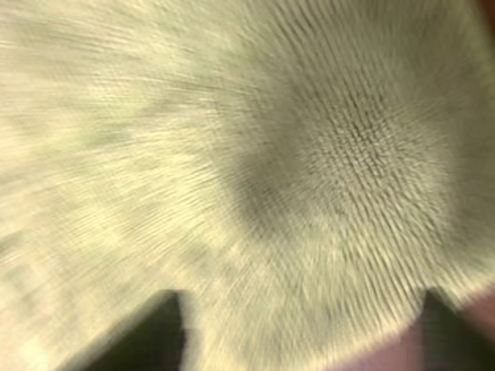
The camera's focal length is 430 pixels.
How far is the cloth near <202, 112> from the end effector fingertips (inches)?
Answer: about 2.5 in
